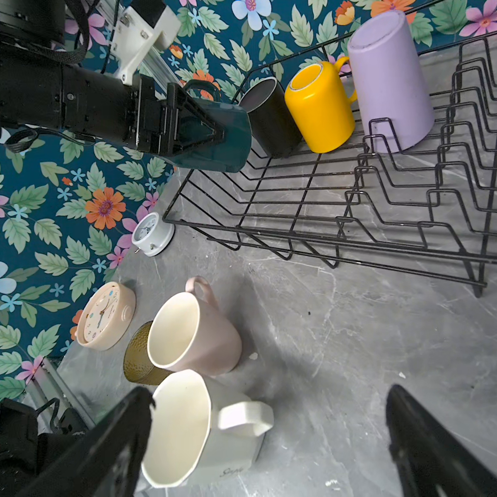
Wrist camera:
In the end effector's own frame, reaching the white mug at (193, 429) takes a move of 70mm left, 199mm down and 109mm forward.
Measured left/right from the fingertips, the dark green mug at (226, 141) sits 41mm left.
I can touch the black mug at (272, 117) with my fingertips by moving 18mm right, 51mm up and 419mm forward.
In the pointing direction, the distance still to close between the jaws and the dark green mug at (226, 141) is 289mm.
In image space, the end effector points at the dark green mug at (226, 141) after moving up.
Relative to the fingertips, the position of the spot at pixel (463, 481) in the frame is lower.
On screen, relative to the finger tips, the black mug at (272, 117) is higher.
